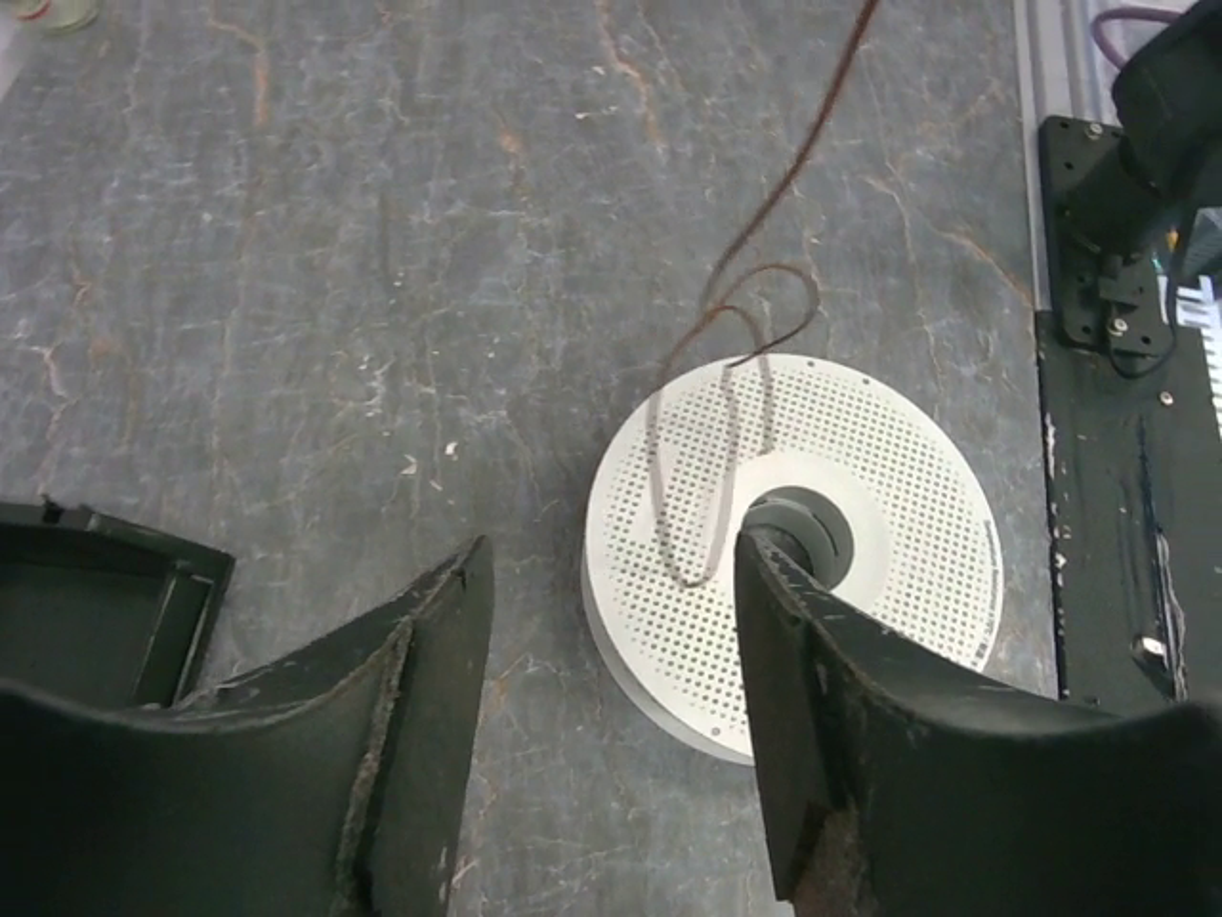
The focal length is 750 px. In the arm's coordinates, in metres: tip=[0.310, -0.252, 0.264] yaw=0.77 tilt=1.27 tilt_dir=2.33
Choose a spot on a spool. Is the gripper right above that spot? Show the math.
Spool: pixel (833, 459)
Where the gripper would land: (602, 694)
Offset right in the picture ≈ 0.113 m
Offset up in the picture ≈ 0.105 m
Picture right, in the arm's axes = (cos(yaw), sin(yaw)) = (cos(0.77), sin(0.77)) = (0.718, 0.696)
Picture up, in the arm's axes = (-sin(yaw), cos(yaw)) = (-0.696, 0.718)
Move = offset right × picture right + offset up × picture up = 0.113 × (0.718, 0.696) + 0.105 × (-0.696, 0.718) = (0.008, 0.154) m
New position = tip + move = (0.310, -0.252) + (0.008, 0.154) = (0.318, -0.098) m
Length of the move = √(0.008² + 0.154²) = 0.154 m
Lined up (within 0.02 m)? 0.154 ≥ 0.02, so no
